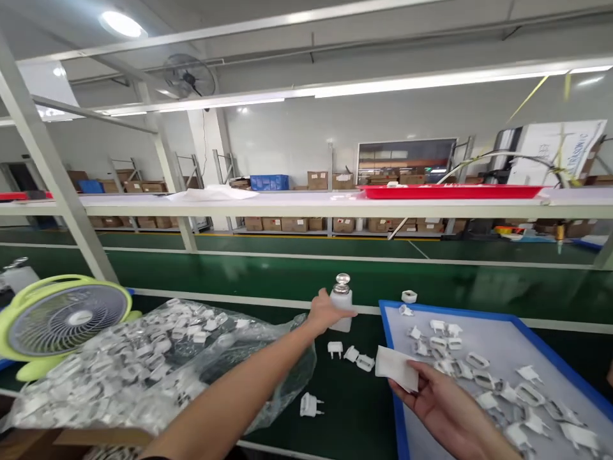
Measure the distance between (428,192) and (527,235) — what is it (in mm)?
1603

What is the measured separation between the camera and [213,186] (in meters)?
0.662

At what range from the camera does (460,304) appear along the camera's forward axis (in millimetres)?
1814

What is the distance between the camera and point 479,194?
49.8cm

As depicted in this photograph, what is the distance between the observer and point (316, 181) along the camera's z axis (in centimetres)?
318.1

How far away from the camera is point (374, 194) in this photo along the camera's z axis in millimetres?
548

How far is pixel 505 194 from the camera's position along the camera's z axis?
1.577 feet

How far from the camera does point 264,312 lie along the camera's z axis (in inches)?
34.00

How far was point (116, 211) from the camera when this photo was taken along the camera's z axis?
2.230 feet

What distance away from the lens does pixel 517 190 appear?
1.552 ft

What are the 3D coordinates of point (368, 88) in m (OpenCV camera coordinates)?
(0.322, -0.980, 1.030)

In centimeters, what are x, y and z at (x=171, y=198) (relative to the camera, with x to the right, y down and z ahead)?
(-43.3, -13.4, 64.6)

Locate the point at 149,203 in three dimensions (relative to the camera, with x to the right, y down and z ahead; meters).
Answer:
(-0.511, -0.116, 0.655)
